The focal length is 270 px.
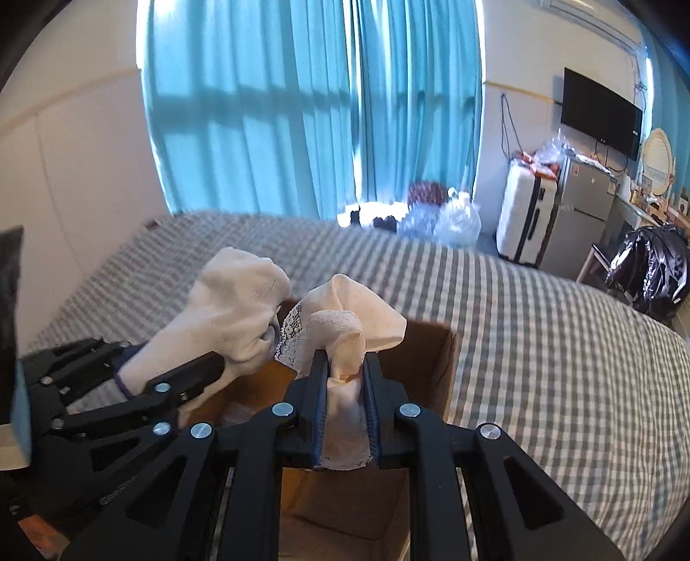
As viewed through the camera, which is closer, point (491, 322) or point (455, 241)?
point (491, 322)

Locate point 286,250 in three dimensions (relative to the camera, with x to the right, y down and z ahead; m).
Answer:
(-0.101, -0.068, 0.454)

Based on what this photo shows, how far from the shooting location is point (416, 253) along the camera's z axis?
1.340ft

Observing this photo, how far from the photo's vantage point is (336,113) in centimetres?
145.9

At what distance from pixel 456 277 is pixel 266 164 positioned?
3.325 feet

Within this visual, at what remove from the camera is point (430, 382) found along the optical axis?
237 mm

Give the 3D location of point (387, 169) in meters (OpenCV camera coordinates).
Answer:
(0.344, -0.962, 1.976)

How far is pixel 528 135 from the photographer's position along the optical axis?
125.3 cm

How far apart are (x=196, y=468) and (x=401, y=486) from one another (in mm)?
211

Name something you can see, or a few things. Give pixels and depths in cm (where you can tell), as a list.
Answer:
- small fridge [578,212]
- chair [647,268]
- box [436,358]: 21.6 cm
- grey checked sheet [538,345]: 26.3 cm
- white suitcase [523,215]: 127.0 cm
- cream lace-edged cloth [345,319]

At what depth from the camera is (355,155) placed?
1916 mm

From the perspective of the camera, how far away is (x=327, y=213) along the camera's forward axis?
5.588 ft

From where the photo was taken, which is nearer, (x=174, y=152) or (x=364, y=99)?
(x=174, y=152)

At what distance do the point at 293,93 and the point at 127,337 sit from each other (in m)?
1.25

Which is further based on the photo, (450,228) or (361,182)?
(361,182)

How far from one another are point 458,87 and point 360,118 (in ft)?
2.59

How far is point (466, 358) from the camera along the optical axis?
0.922 feet

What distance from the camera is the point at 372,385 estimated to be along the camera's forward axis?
8.9 centimetres
